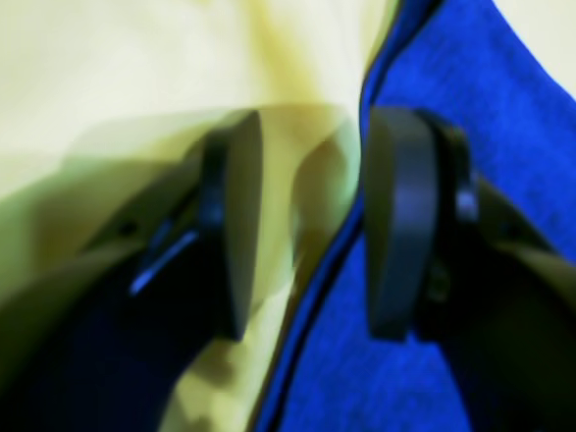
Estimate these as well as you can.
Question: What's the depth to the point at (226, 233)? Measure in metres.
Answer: roughly 0.090 m

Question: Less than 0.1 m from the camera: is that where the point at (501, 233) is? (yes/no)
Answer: yes

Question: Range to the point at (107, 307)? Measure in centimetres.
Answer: roughly 7.4 cm

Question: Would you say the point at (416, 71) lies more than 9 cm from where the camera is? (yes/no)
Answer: yes

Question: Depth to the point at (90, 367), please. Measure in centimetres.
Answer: roughly 7.1 cm

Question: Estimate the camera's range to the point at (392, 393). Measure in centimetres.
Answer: roughly 15.8 cm

